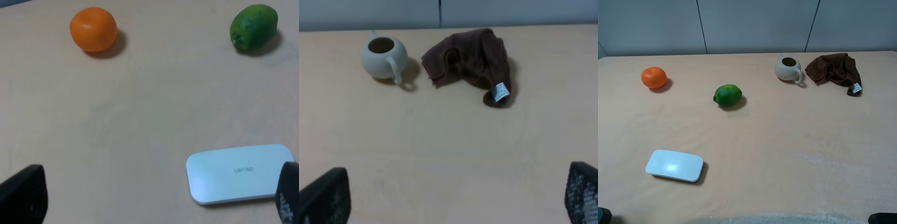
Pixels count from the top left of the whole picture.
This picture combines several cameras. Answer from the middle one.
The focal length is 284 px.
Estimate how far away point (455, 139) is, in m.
0.46
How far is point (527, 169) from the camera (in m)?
0.43
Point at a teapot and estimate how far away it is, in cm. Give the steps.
Position in the image: (383, 58)
Opposite edges: (363, 50), (406, 64)
Size in pixels = sqrt((406 - 363)^2 + (64 - 50)^2) = 45 px
Real size: about 8.2 cm
Depth = focal length * real size / size in pixels = 284 * 8.2 / 45 = 51.8 cm
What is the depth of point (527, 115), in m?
0.49
